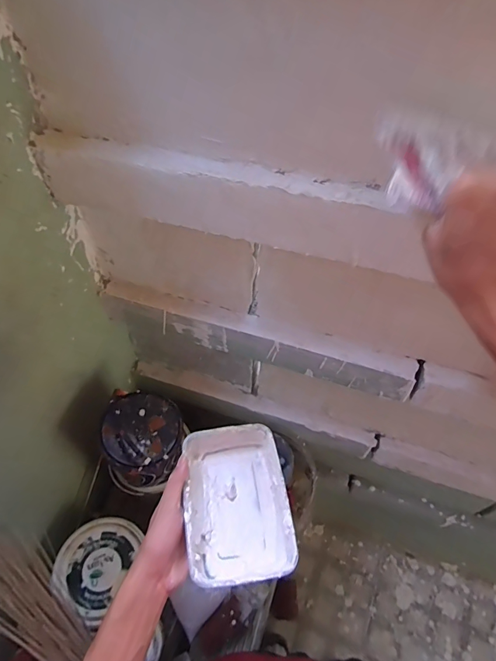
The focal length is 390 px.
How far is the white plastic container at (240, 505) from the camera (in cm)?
46.0
